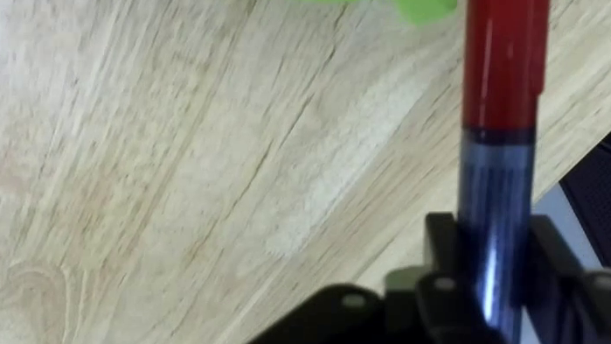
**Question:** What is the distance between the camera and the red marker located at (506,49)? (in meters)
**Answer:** I'd say 0.142 meters.

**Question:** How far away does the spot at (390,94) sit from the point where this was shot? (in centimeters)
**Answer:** About 31.9 centimeters from the camera.

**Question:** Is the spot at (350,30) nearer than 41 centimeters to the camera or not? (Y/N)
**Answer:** Y.

